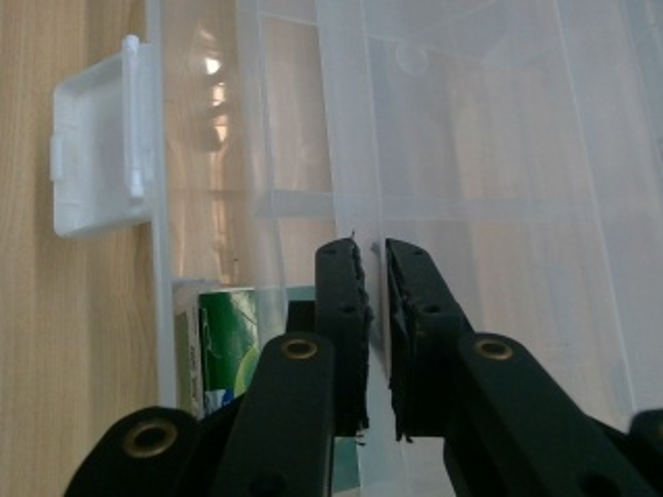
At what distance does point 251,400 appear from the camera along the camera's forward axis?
0.060 metres

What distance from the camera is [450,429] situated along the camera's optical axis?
7.4 centimetres

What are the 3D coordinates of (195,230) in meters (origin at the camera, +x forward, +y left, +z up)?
(0.256, 0.077, 0.010)

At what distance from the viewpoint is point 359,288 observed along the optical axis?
92mm

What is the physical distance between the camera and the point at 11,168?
0.725ft

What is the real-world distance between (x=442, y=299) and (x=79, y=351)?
0.202 m

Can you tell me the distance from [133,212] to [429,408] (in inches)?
4.91

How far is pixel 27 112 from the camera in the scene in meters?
0.229

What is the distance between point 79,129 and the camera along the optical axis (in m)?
0.186

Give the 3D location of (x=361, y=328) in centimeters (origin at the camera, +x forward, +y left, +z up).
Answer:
(8.1, -0.5, -1.4)

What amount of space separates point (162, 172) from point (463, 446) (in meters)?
0.127

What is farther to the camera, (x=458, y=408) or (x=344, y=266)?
(x=344, y=266)

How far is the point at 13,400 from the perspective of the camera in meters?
0.203

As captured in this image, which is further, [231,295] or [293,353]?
[231,295]

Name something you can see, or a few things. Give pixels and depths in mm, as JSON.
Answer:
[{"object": "packet", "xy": [228, 351], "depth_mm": 169}, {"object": "latch", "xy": [96, 156], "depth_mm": 182}, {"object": "box", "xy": [233, 208], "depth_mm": 268}]

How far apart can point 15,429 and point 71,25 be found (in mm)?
212

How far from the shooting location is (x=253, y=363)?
0.562 feet
